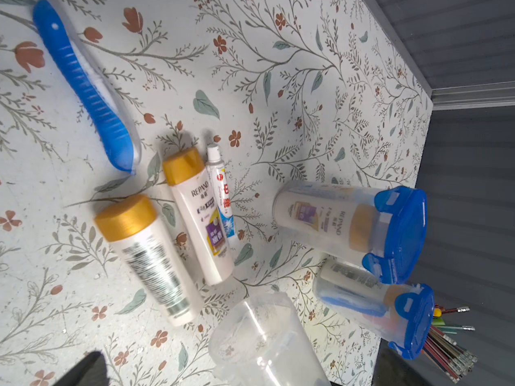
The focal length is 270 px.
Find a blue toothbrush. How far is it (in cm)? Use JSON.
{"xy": [114, 124], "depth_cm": 18.9}
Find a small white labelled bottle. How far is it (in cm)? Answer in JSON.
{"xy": [130, 223], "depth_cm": 18.7}
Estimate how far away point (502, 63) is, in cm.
53.6
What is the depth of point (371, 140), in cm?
48.2
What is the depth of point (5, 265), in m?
0.18
